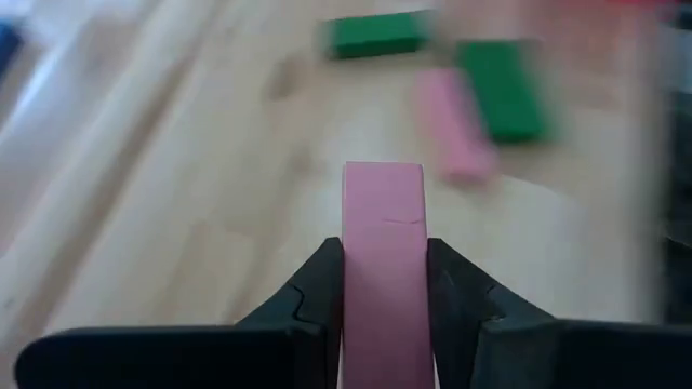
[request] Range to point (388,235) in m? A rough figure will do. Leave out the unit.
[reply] 0.10
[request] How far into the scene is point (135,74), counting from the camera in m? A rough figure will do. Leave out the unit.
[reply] 0.24
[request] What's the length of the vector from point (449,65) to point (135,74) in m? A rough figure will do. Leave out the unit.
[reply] 0.22
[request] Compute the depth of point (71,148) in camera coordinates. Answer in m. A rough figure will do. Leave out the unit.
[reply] 0.22
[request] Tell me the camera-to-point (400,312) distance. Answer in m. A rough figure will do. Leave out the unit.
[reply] 0.09
